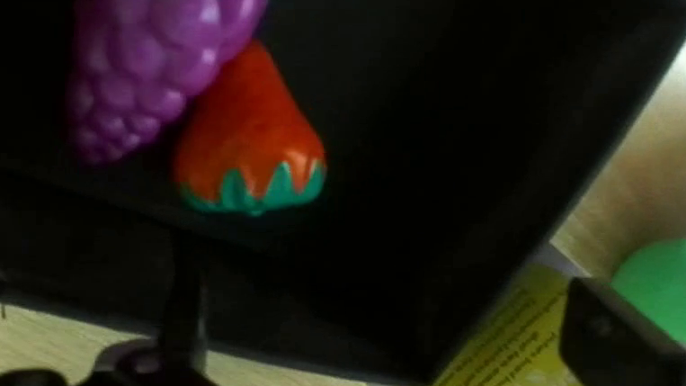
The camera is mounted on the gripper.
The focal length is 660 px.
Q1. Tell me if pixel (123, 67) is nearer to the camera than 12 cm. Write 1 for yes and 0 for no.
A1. 0

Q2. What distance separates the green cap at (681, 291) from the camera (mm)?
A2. ~283 mm.

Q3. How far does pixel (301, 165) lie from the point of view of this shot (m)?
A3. ~0.183 m.

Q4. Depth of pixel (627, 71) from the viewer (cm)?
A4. ~20.6 cm.

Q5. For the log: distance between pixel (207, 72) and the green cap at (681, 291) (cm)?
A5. ~21.6 cm.

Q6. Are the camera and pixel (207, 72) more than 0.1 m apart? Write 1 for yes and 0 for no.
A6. 1

